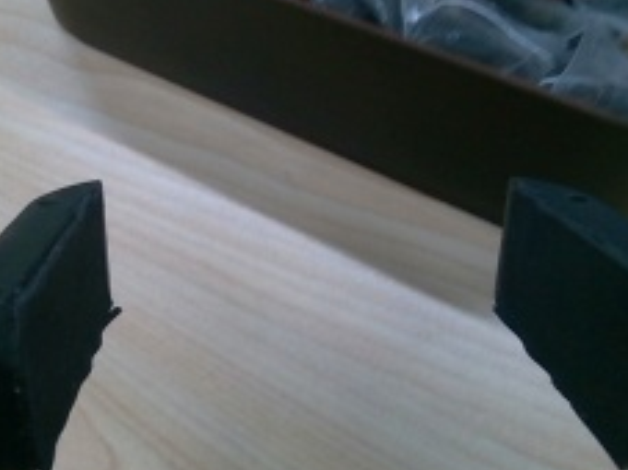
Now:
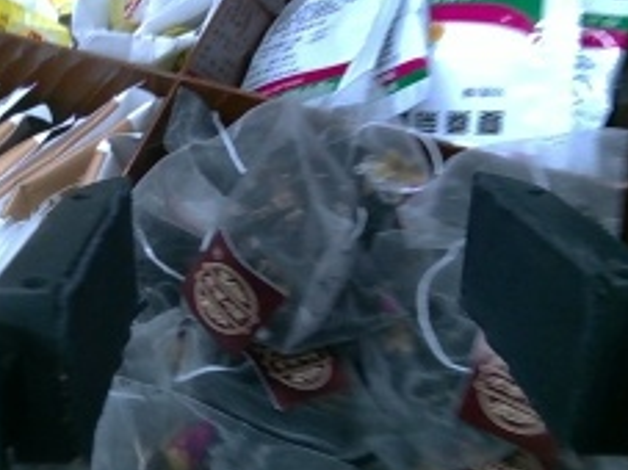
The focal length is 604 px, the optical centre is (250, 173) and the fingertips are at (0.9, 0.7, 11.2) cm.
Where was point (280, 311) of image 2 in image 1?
out of view
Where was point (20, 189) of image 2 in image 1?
out of view
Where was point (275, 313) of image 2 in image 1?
out of view
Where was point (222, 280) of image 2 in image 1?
out of view
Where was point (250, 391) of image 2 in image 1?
out of view
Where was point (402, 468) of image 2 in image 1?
[609, 37]
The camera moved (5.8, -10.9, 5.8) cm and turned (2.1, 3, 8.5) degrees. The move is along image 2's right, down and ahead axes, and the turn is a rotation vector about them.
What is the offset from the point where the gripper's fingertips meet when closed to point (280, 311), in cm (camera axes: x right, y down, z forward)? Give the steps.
Same point in image 1: out of view, so can't triangulate
Estimated depth ≈ 12.2 cm
Right of the camera = (x - centre x) · depth / focal length = (280 - 250) · 12.2 / 604 = 0.6 cm
Down from the camera = (y - centre y) · depth / focal length = (311 - 173) · 12.2 / 604 = 2.8 cm
Offset = (right, down, depth) - fingertips = (0.6, 2.8, 12.2) - (0.9, 0.7, 11.2) = (-0.3, 2.1, 1.0) cm
Would the fingertips close on that exact spot? no
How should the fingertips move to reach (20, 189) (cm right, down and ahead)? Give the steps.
Same point in image 1: out of view, so can't triangulate
Estimated depth ≈ 15.2 cm
Right of the camera = (x - centre x) · depth / focal length = (20 - 250) · 15.2 / 604 = -5.8 cm
Down from the camera = (y - centre y) · depth / focal length = (189 - 173) · 15.2 / 604 = 0.4 cm
Offset = (right, down, depth) - fingertips = (-5.8, 0.4, 15.2) - (0.9, 0.7, 11.2) = (-6.7, -0.3, 4.0) cm
Would the fingertips close on that exact spot? no
